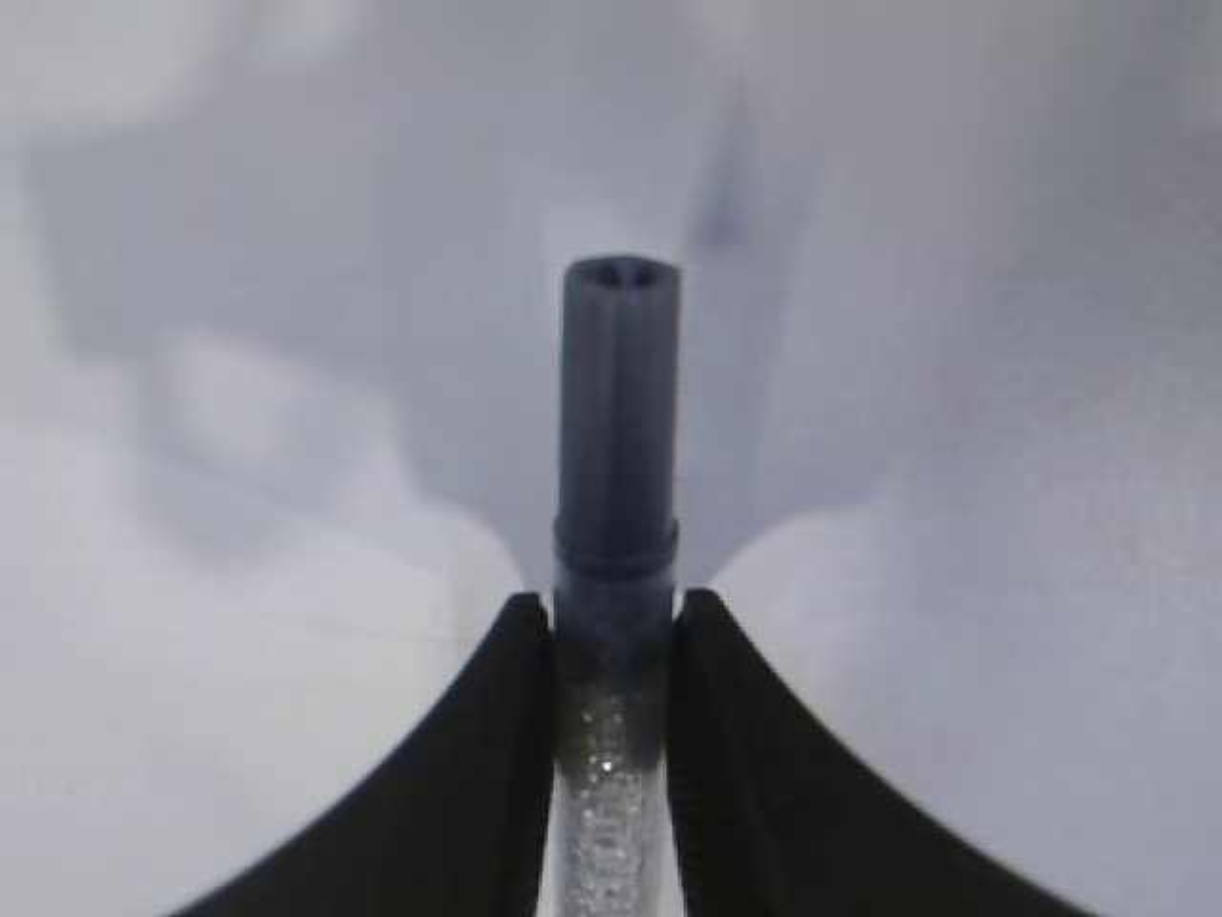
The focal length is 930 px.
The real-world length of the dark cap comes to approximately 1.4 inches.
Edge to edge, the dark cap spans 0.5 inches.
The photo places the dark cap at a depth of 3.8 inches.
